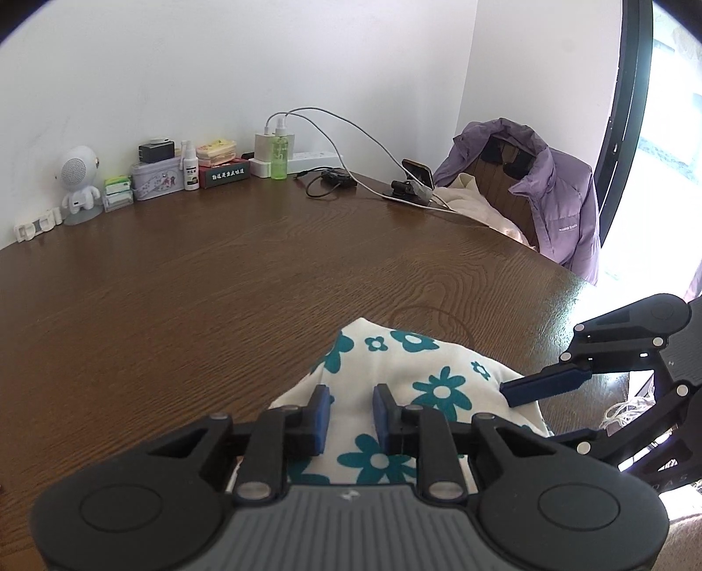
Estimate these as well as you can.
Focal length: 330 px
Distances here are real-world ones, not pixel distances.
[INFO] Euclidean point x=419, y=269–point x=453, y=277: 41mm
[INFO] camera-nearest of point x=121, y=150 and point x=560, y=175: Point x=121, y=150
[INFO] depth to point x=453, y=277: 360mm
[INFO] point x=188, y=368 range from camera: 213mm
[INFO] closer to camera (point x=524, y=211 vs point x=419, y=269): Point x=419, y=269
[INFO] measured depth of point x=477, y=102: 1017mm
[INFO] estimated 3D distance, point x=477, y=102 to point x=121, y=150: 1225mm
